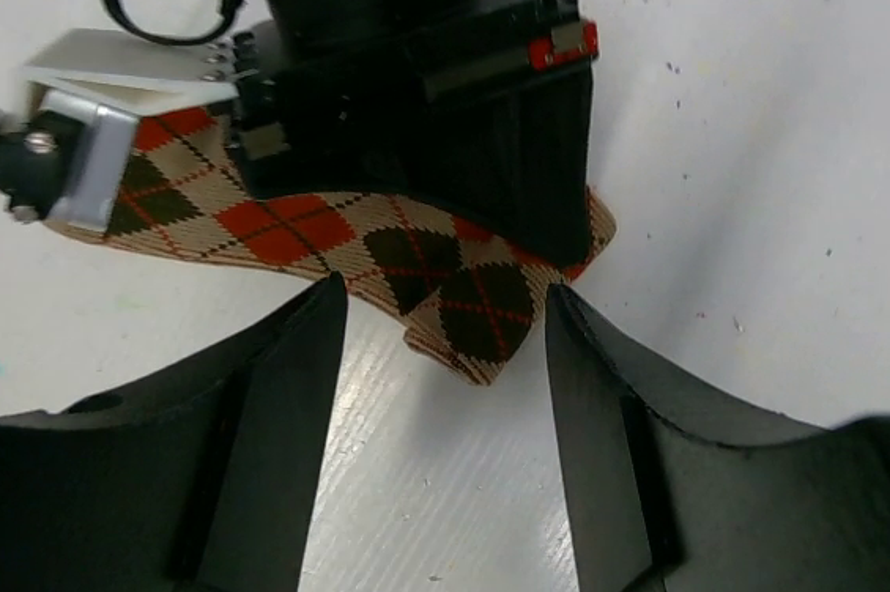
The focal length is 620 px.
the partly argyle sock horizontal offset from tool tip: 0.004 metres right
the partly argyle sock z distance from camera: 0.227 metres
